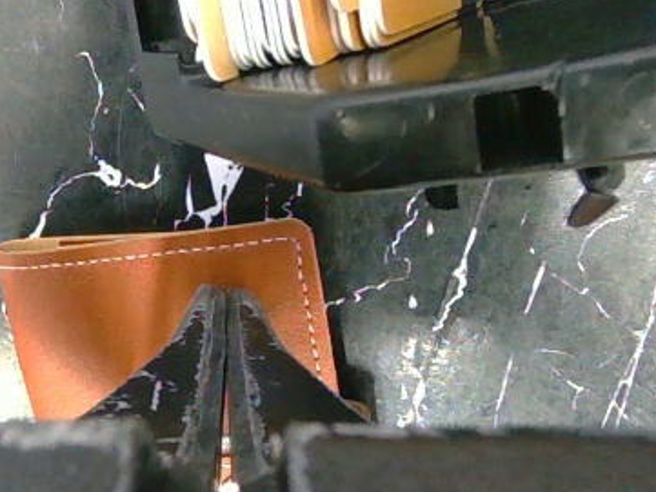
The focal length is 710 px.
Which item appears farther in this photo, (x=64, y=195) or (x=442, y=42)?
(x=64, y=195)

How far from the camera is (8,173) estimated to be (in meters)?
0.163

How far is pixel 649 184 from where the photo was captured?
14.0cm

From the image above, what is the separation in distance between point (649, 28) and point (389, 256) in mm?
91

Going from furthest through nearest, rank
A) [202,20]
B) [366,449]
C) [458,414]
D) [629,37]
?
[458,414], [202,20], [629,37], [366,449]

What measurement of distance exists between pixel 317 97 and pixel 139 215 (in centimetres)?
10.2

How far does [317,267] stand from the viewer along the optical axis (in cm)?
14.6

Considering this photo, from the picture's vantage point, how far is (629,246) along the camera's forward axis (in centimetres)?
14.5

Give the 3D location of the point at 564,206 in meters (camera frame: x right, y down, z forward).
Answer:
(0.045, -0.008, 0.145)

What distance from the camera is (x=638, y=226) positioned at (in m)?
0.144

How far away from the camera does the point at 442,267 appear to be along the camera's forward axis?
153 mm

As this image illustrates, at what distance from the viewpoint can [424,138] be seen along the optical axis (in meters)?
0.065

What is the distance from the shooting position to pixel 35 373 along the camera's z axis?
0.165 meters

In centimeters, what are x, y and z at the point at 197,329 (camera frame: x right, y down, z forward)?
(-2.2, 1.4, 11.6)

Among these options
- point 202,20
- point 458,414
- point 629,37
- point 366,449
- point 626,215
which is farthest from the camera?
point 458,414

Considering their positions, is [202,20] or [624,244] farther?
[624,244]

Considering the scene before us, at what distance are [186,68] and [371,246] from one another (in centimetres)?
6.8

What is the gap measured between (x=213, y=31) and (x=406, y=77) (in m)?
0.031

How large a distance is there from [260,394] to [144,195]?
0.082 metres

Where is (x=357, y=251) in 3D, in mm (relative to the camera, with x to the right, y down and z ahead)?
(6, 1, 155)

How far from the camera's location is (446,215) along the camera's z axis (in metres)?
0.149

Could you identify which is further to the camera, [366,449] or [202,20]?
[202,20]
